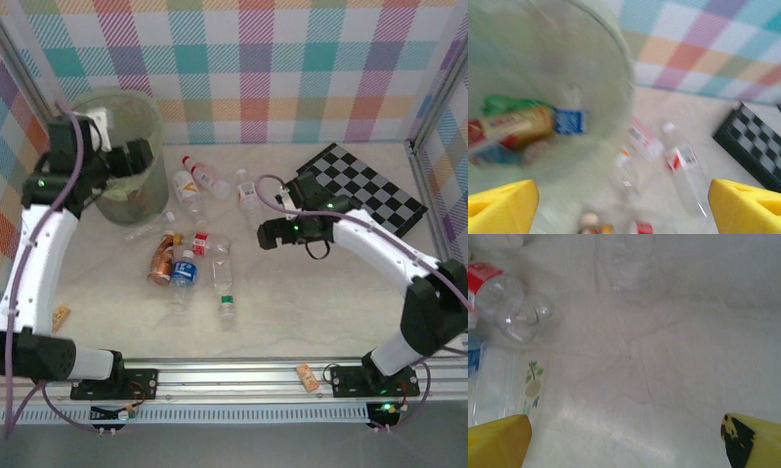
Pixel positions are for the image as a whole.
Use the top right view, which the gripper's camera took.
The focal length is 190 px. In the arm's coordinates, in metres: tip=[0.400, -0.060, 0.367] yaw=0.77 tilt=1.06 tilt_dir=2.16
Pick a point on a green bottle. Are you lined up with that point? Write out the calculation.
Green bottle: pixel (502, 103)
Spot straight below the gripper: (569, 228)
Gap right in the picture ≈ -0.153 m
Gap up in the picture ≈ 0.190 m
Picture right, in the arm's axes = (cos(yaw), sin(yaw)) = (cos(0.77), sin(0.77)) = (0.718, 0.696)
Picture up, in the arm's axes = (-sin(yaw), cos(yaw)) = (-0.696, 0.718)
Move = gap right * picture right + gap up * picture up = -0.153 * (0.718, 0.696) + 0.190 * (-0.696, 0.718) = (-0.242, 0.030) m
New position = tip + move = (0.400, -0.060) + (-0.242, 0.030) = (0.158, -0.030) m
Distance to move = sqrt((-0.242)^2 + 0.030^2) = 0.244 m
Lined up (within 0.02 m)? 0.244 >= 0.02, so no
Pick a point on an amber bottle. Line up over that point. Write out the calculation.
Amber bottle: pixel (522, 124)
Spot straight below the gripper: (569, 228)
Gap right in the picture ≈ -0.105 m
Gap up in the picture ≈ 0.141 m
Picture right, in the arm's axes = (cos(yaw), sin(yaw)) = (cos(0.77), sin(0.77)) = (0.718, 0.696)
Picture up, in the arm's axes = (-sin(yaw), cos(yaw)) = (-0.696, 0.718)
Move = gap right * picture right + gap up * picture up = -0.105 * (0.718, 0.696) + 0.141 * (-0.696, 0.718) = (-0.174, 0.028) m
New position = tip + move = (0.400, -0.060) + (-0.174, 0.028) = (0.226, -0.032) m
Distance to move = sqrt((-0.174)^2 + 0.028^2) = 0.176 m
Lined up before the move (within 0.02 m)? 0.176 >= 0.02, so no
